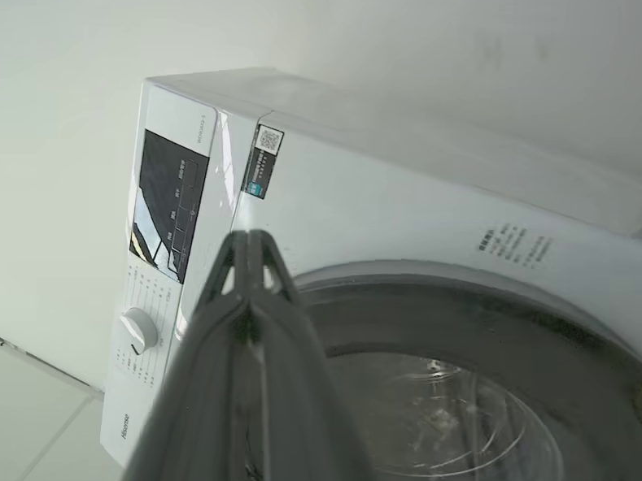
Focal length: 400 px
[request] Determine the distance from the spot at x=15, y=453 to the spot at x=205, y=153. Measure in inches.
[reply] 53.7 in
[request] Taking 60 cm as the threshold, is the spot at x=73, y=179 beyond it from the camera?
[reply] yes
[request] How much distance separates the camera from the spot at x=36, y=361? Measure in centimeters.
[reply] 139.2 cm
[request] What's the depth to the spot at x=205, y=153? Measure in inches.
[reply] 14.5 in
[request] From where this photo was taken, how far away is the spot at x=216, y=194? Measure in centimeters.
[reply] 38.3 cm
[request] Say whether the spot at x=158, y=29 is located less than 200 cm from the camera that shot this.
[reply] yes
